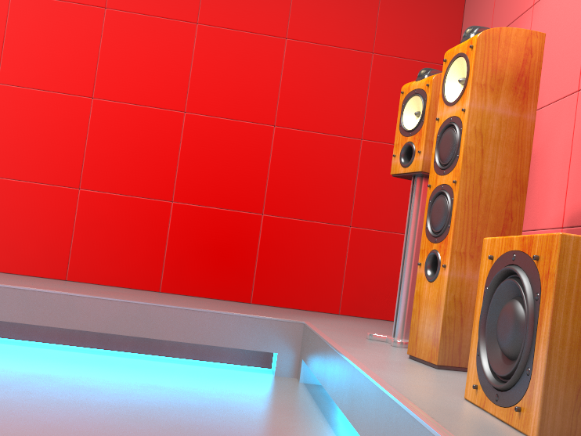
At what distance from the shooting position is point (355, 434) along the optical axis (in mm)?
2120

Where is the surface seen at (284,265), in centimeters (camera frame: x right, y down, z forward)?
(-3, 27, 387)

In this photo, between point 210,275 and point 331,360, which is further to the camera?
point 210,275

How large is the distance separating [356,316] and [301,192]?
0.77m

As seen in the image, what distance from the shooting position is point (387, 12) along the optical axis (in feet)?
13.1

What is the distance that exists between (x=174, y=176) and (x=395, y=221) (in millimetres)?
1266

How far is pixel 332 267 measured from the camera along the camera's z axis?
3.89 metres

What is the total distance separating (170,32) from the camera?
12.7 feet

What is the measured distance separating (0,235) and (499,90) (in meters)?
2.78

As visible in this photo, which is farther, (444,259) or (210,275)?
(210,275)

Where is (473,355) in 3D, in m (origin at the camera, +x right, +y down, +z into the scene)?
(0.40, 0.30, 1.50)

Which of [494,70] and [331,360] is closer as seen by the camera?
[494,70]

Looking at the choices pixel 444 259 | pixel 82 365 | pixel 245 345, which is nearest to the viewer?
pixel 444 259

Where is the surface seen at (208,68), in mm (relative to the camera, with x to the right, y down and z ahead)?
(-452, -827, 3885)

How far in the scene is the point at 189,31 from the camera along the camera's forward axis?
3886mm

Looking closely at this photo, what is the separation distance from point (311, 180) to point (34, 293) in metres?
1.62

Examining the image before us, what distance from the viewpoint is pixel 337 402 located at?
203 cm

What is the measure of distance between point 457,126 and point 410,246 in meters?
0.65

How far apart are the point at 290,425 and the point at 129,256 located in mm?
1921

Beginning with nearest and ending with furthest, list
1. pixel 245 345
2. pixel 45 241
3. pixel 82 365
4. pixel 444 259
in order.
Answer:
pixel 444 259 < pixel 82 365 < pixel 245 345 < pixel 45 241

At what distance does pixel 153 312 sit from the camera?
118 inches

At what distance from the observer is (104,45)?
384 cm

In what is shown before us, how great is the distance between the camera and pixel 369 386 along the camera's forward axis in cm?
166
